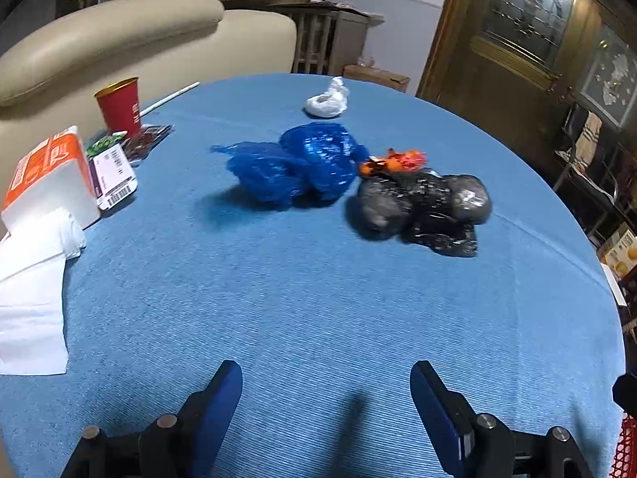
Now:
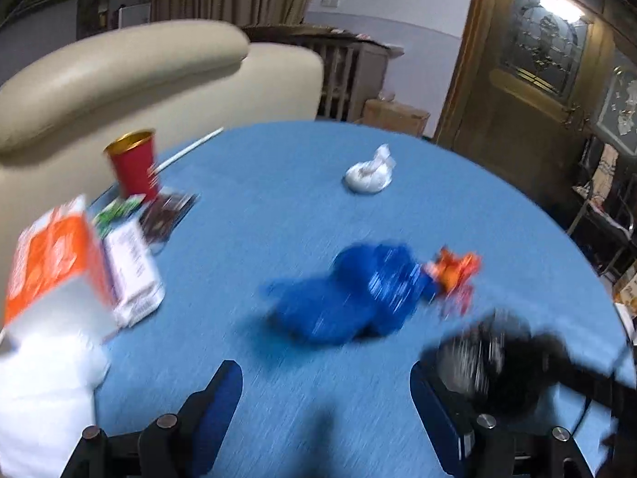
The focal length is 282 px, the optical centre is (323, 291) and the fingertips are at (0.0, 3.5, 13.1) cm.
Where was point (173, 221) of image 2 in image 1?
[151, 144]
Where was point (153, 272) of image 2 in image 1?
[130, 172]
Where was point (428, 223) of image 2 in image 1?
[382, 138]
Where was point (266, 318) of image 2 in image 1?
[226, 193]
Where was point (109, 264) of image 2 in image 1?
[94, 173]
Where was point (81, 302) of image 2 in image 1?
[70, 184]
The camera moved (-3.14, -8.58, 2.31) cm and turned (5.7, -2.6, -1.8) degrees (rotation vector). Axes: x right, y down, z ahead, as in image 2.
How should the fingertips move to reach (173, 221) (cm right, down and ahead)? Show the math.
Match in image 1: (151, 144)
Lens distortion: too large to triangulate
Estimated depth ≈ 26.5 cm
Right of the camera ≈ -16.1 cm
Down from the camera ≈ -7.5 cm
From the fingertips = (right, down, depth) − fingertips = (-16.1, -7.5, 26.5) − (0.0, 3.5, 13.1) = (-16.1, -11.0, 13.4) cm
Between the fingers? no
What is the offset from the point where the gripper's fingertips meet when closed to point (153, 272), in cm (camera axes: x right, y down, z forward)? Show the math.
Match in image 1: (130, 172)
Lens distortion: too large to triangulate
Estimated depth ≈ 20.6 cm
Right of the camera ≈ -14.3 cm
Down from the camera ≈ -1.6 cm
From the fingertips = (right, down, depth) − fingertips = (-14.3, -1.6, 20.6) − (0.0, 3.5, 13.1) = (-14.3, -5.1, 7.5) cm
Between the fingers? no
